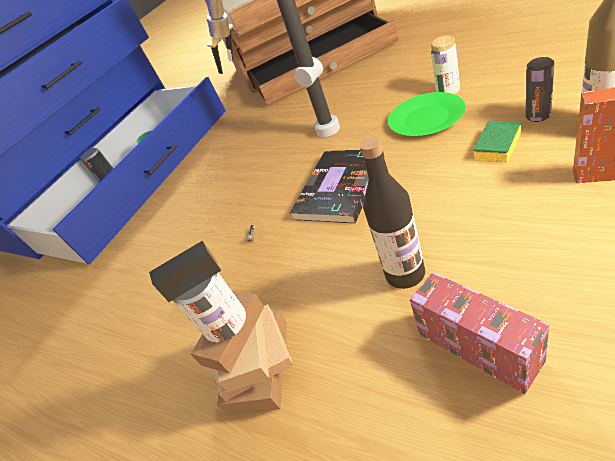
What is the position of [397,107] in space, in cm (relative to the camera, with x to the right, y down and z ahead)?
(25.0, -34.1, 121.0)

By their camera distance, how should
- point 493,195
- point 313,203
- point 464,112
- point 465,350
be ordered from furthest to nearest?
point 464,112, point 313,203, point 493,195, point 465,350

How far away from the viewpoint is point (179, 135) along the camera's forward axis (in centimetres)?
140.4

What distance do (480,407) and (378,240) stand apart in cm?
29.0

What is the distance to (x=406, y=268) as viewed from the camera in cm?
76.3

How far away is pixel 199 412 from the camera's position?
2.488 ft

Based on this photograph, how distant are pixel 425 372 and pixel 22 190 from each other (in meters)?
1.184

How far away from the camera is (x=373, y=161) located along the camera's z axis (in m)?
0.635

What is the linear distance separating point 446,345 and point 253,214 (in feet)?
1.965

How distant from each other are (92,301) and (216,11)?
0.819 meters

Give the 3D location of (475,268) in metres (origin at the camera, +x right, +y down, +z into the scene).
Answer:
(0.302, 0.068, 0.784)

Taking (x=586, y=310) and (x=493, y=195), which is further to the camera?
(x=493, y=195)

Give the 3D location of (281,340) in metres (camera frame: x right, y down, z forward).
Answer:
(-0.043, 0.184, 0.725)

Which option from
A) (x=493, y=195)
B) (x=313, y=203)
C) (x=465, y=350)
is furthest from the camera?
(x=313, y=203)

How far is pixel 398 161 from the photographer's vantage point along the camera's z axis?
1.070m

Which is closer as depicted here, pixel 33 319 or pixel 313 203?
pixel 313 203

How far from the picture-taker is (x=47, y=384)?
92.4cm

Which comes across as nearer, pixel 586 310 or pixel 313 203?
pixel 586 310

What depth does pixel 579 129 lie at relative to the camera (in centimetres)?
78.5

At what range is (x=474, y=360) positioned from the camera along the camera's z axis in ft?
2.130

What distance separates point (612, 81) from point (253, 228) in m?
0.785

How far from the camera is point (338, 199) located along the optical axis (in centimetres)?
100.5

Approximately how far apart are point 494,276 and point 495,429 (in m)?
0.263
